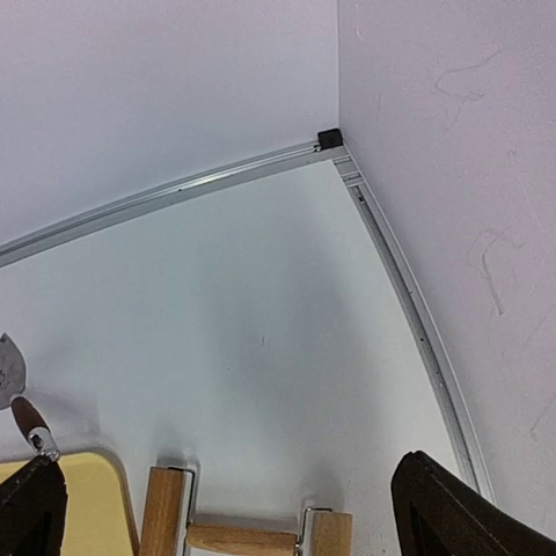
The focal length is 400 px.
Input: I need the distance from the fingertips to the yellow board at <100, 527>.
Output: 31.5 cm
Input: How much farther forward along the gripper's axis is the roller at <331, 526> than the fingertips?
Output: 8.7 cm
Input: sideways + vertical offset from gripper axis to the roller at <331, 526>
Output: 7.4 cm to the right, 19.9 cm down
